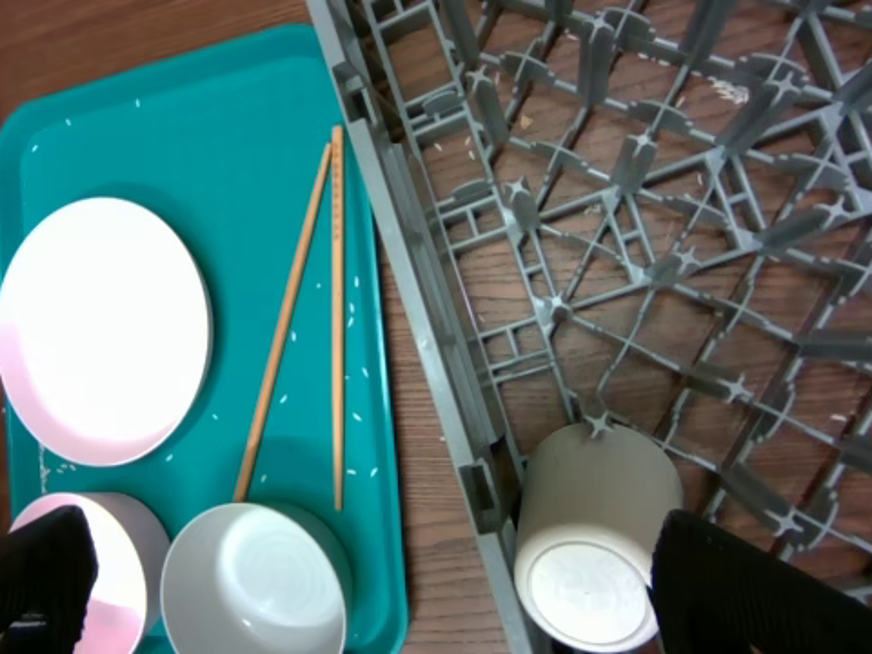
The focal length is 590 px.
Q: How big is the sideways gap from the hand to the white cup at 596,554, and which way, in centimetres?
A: The sideways correction needed to align the end effector with the white cup at 596,554 is 8.4 cm to the right.
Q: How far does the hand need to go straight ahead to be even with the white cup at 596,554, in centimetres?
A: Depth-wise, along the approach, the white cup at 596,554 lies in front of the fingers by 9.3 cm.
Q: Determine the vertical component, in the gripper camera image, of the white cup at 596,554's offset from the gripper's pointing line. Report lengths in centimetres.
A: In the tool frame, the up-or-down offset from the tool line to the white cup at 596,554 is 9.9 cm down.
